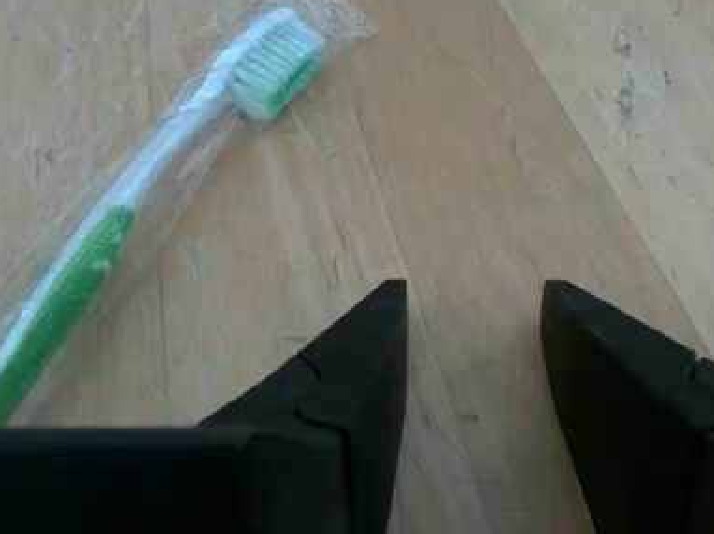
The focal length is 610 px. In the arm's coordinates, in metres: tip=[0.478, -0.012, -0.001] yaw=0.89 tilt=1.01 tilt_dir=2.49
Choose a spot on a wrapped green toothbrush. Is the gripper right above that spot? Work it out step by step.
Wrapped green toothbrush: at (113, 236)
Spot straight below the gripper: (473, 313)
Error right in the image ≈ -0.072 m
Error up in the image ≈ 0.015 m
Image right, in the arm's axes = (cos(yaw), sin(yaw)) = (cos(0.89), sin(0.89)) = (0.629, 0.777)
Image up, in the arm's axes = (-sin(yaw), cos(yaw)) = (-0.777, 0.629)
Move = error right · image right + error up · image up = -0.072 · (0.629, 0.777) + 0.015 · (-0.777, 0.629) = (-0.057, -0.047) m
Goal = tip + move = (0.478, -0.012) + (-0.057, -0.047) = (0.421, -0.059) m
Length of the move = √((-0.057)² + (-0.047)²) = 0.074 m
Lined up (within 0.02 m)? 0.074 ≥ 0.02, so no
